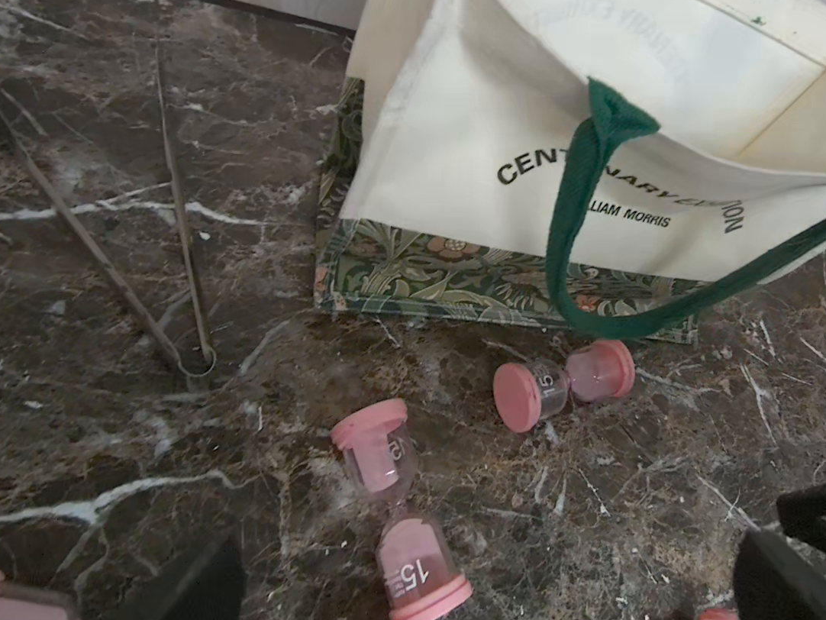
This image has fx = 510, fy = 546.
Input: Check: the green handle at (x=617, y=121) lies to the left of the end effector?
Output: no
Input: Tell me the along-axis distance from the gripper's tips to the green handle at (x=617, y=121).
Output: approx. 13.9 centimeters
